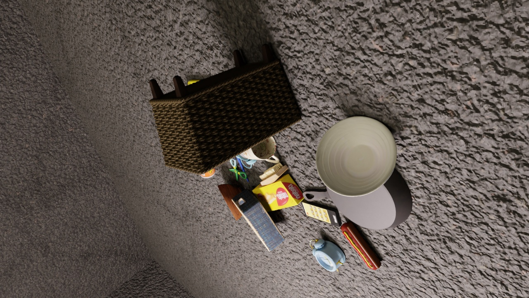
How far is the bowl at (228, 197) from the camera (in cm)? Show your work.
Opposite edges: (221, 184), (239, 218)
Real size across the view ≈ 14.7 cm
Size in pixels = sqrt((239 - 221)^2 + (218 - 184)^2) = 38 px
Focal length ≈ 380 px
Depth = focal length * real size / size in pixels = 380 * 14.7 / 38 = 147.0 cm
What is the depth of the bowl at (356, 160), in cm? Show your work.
Opposite edges: (315, 157), (396, 157)
Real size across the view ≈ 17.6 cm
Size in pixels = 396 - 315 = 81 px
Depth = focal length * real size / size in pixels = 380 * 17.6 / 81 = 82.6 cm
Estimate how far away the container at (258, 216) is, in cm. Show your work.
Opposite edges: (239, 192), (277, 246)
Real size across the view ≈ 22.7 cm
Size in pixels = sqrt((277 - 239)^2 + (246 - 192)^2) = 66 px
Depth = focal length * real size / size in pixels = 380 * 22.7 / 66 = 130.7 cm
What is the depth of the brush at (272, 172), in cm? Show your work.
Opposite edges: (260, 184), (286, 165)
Real size across the view ≈ 9.9 cm
Size in pixels = sqrt((286 - 260)^2 + (184 - 165)^2) = 32 px
Depth = focal length * real size / size in pixels = 380 * 9.9 / 32 = 117.6 cm
